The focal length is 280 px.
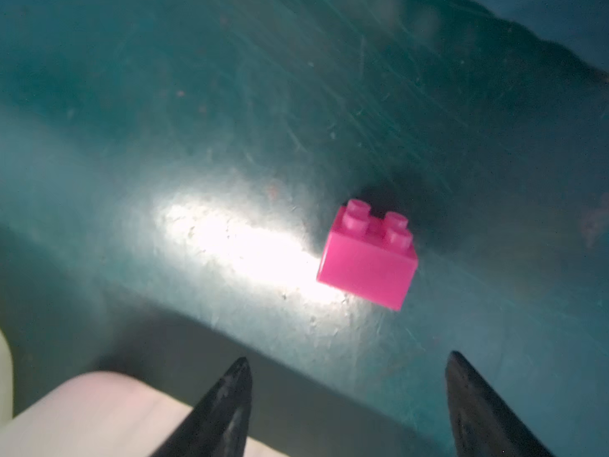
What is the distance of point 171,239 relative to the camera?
14.7cm

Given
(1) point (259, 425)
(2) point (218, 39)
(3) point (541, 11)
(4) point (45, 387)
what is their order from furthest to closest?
(4) point (45, 387) > (1) point (259, 425) > (2) point (218, 39) > (3) point (541, 11)

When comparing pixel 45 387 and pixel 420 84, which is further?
pixel 45 387

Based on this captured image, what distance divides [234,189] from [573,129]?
0.138m

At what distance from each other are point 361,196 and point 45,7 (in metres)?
0.148

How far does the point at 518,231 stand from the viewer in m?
0.107

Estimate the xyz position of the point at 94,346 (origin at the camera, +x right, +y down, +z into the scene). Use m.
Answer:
(-0.118, 0.062, 0.184)

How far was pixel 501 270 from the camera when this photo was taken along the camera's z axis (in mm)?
114

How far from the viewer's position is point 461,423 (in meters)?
0.082

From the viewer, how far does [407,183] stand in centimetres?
11.2

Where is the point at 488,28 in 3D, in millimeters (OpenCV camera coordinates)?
(65, -66, 87)

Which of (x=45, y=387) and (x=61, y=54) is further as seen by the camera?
(x=45, y=387)

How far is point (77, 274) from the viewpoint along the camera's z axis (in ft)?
0.553

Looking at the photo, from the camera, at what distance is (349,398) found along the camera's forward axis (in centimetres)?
15.6

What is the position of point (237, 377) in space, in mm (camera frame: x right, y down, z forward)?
(-19, 41, 91)

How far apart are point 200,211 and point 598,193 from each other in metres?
0.168

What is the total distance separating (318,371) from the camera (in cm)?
15.5

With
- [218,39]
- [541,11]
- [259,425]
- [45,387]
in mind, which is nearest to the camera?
[541,11]

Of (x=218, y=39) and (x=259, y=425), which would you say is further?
(x=259, y=425)

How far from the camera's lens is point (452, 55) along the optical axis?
9.3cm

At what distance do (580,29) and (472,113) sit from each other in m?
0.041

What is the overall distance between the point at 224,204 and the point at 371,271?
0.074m

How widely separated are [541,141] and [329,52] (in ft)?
0.285
